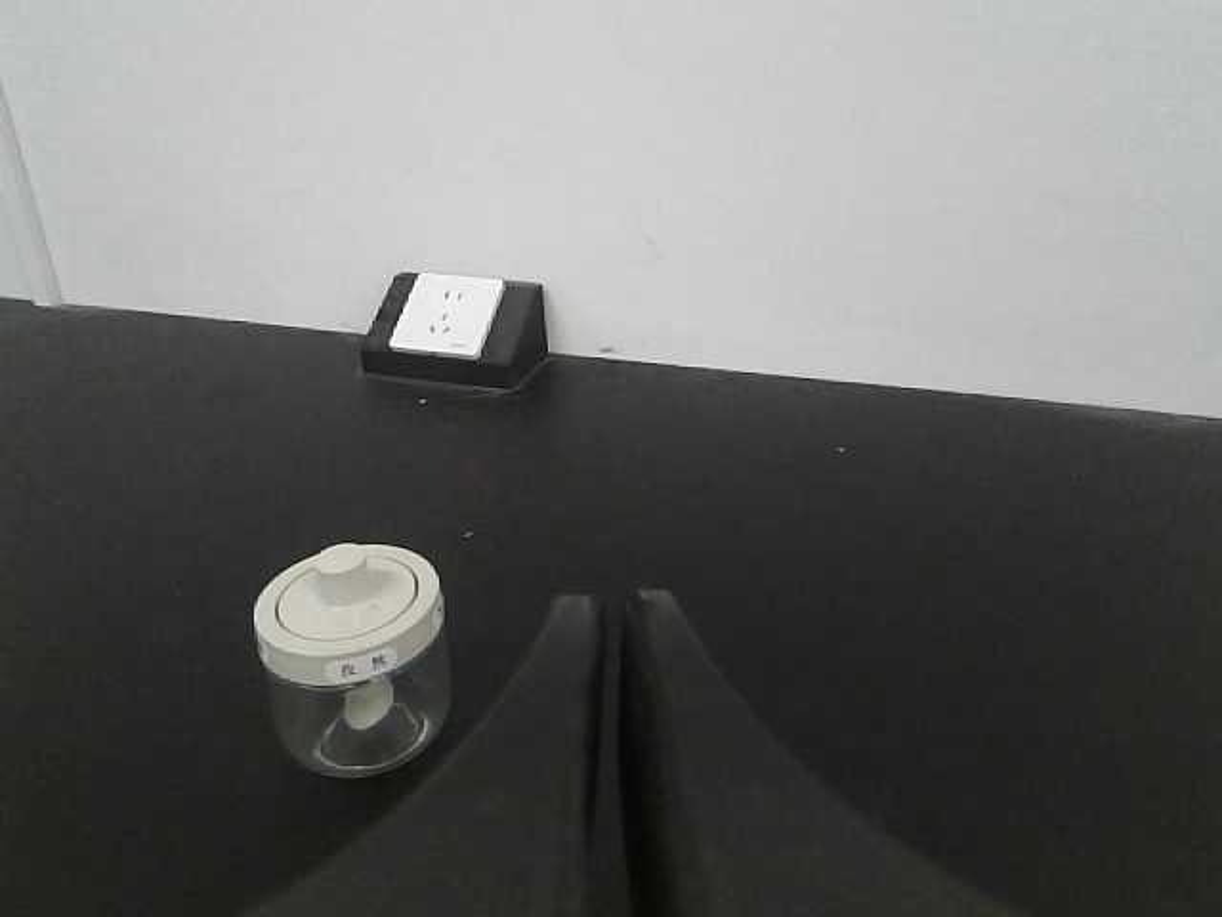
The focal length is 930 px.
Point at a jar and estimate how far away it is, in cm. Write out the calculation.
Position in the image: (350, 625)
Edges: (342, 544), (362, 777)
Apparent size = sqrt((362 - 342)^2 + (777 - 544)^2) = 234 px
True size: about 10.7 cm
Depth = focal length * true size / apparent size = 930 * 10.7 / 234 = 42.5 cm
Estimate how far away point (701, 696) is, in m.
0.09
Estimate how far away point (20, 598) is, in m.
0.56
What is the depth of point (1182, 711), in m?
0.46
